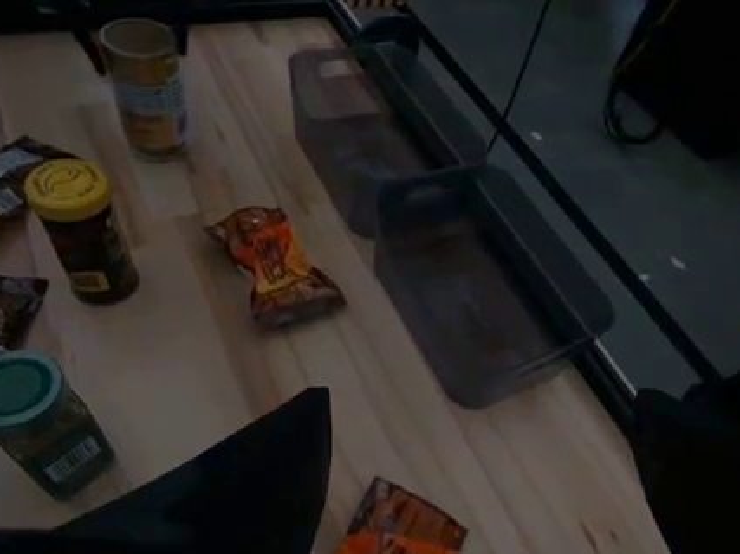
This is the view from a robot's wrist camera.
Question: After mirroring the image top-to-bottom, on which side of the gripper, left or right, would the green-lidded jar near [25, 405] sit?
[A] left [B] right
Answer: A

Question: Would it be a mistake to say the green-lidded jar near [25, 405] is farther from the camera than the orange packet near [295, 295]?
[A] yes [B] no
Answer: A

Question: If this photo were mirrored top-to-bottom, would the orange packet near [295, 295] appear on the right or left of the yellow-lidded jar near [68, 189]?
[A] right [B] left
Answer: A

Question: If you tore the picture into two strips with a vertical tear separating the orange packet near [295, 295] from the yellow-lidded jar near [68, 189], which strip would the orange packet near [295, 295] be on, the left or right strip?
[A] right [B] left
Answer: A

Question: If depth keying removed only the more distant of the green-lidded jar near [25, 405] and the orange packet near [295, 295], would the orange packet near [295, 295] disappear from the picture?
[A] yes [B] no
Answer: A

Question: If y grows downward from the top of the photo, does the orange packet near [295, 295] have a smaller y than the green-lidded jar near [25, 405]?
[A] yes [B] no
Answer: A

